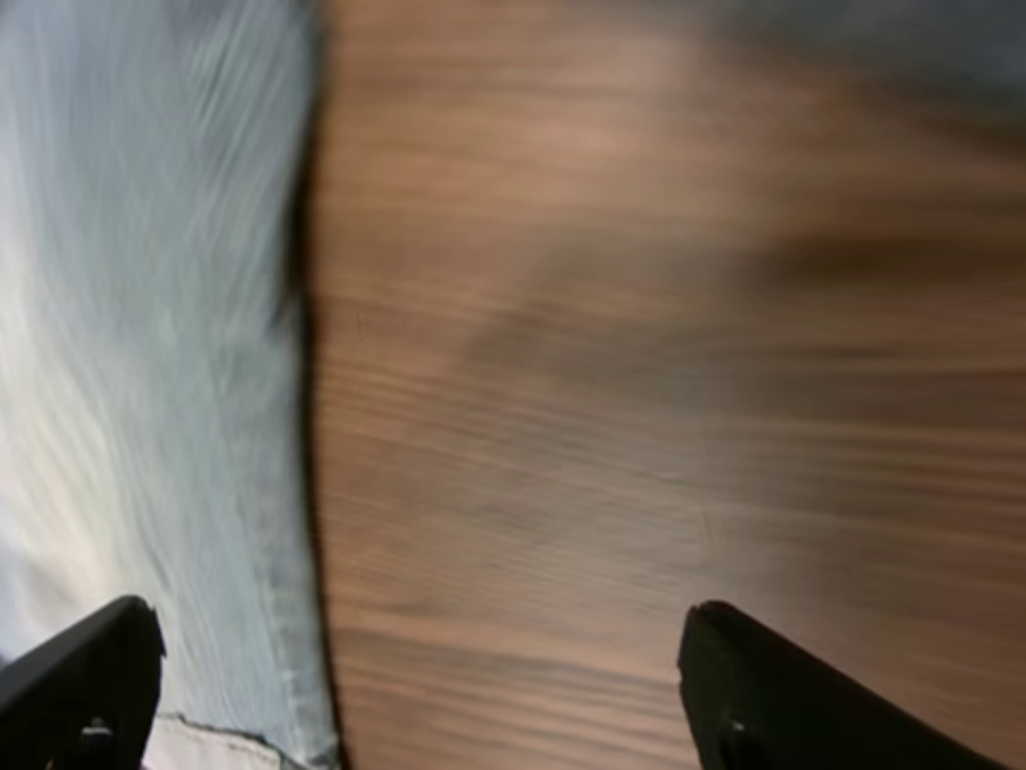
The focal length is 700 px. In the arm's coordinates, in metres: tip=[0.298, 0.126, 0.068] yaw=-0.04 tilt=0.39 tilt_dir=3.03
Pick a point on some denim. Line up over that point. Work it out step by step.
Denim: pixel (24, 159)
Spot straight below the gripper: (548, 408)
Offset right in the picture ≈ -0.161 m
Offset up in the picture ≈ 0.050 m
Picture right, in the arm's axes = (cos(yaw), sin(yaw)) = (cos(-0.04), sin(-0.04)) = (0.999, -0.040)
Picture up, in the arm's axes = (-sin(yaw), cos(yaw)) = (0.040, 0.999)
Move = offset right * picture right + offset up * picture up = -0.161 * (0.999, -0.040) + 0.050 * (0.040, 0.999) = (-0.159, 0.056) m
Target = tip + move = (0.298, 0.126) + (-0.159, 0.056) = (0.139, 0.182) m
Distance to move = sqrt((-0.159)^2 + 0.056^2) = 0.169 m
Lined up before the move (within 0.02 m)? 0.169 >= 0.02, so no
